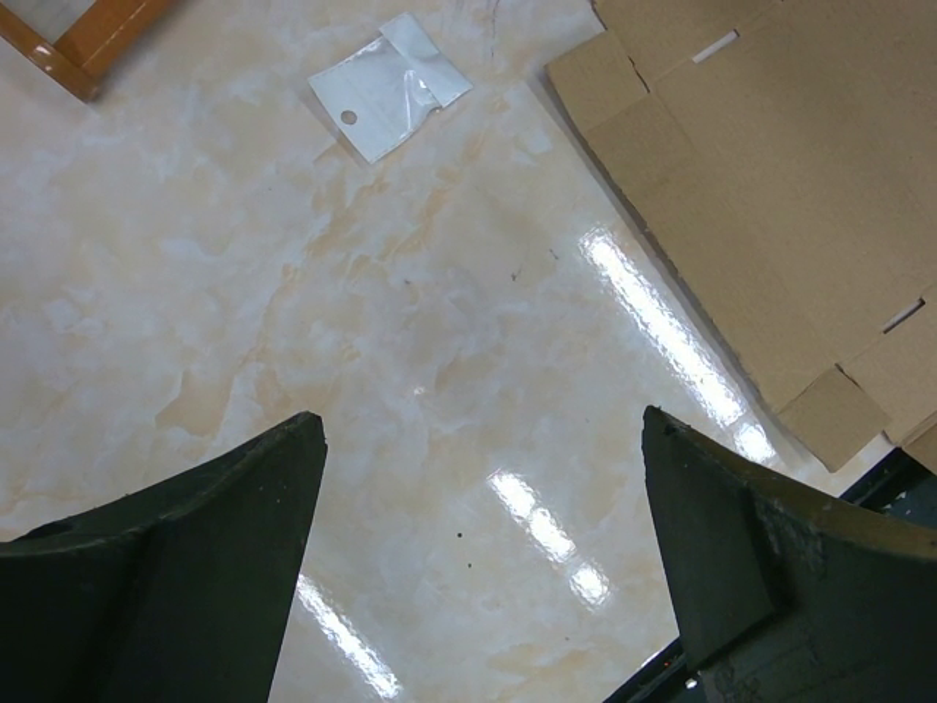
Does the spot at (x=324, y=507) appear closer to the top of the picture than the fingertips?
no
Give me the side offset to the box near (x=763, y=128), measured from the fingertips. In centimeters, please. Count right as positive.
15.0
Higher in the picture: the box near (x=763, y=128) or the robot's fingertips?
the box near (x=763, y=128)
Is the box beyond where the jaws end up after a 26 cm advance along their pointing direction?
no
